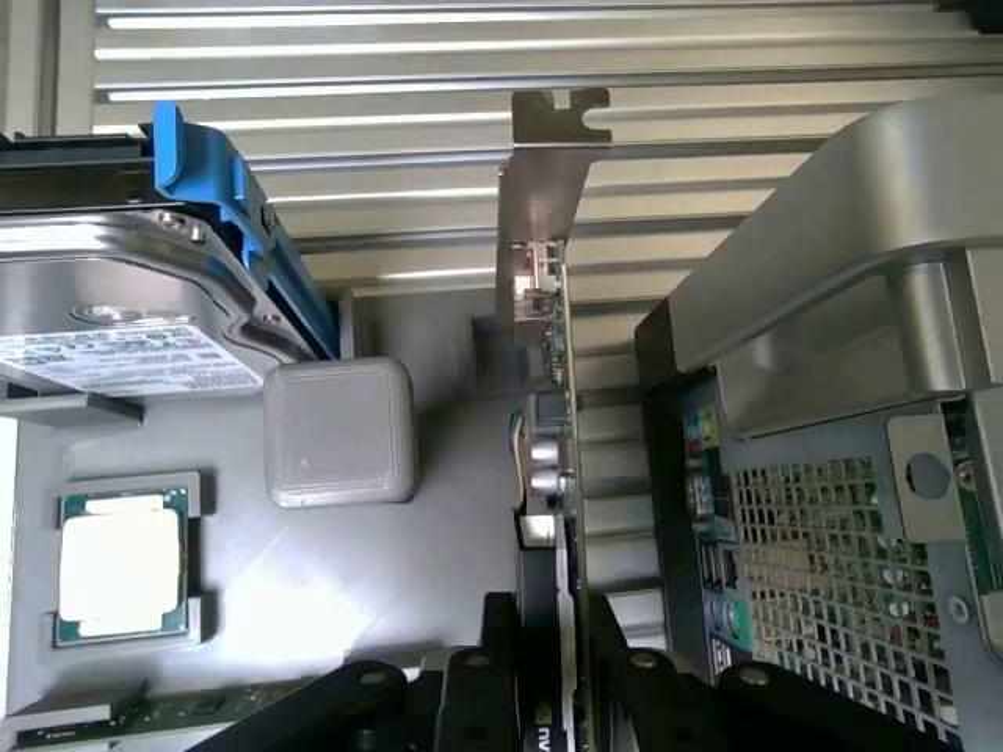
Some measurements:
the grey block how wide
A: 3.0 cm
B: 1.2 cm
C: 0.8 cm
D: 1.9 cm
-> A
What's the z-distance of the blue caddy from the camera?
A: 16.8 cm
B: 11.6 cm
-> B
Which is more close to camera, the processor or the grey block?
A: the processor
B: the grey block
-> B
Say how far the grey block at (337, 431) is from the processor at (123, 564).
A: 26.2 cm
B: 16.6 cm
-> B
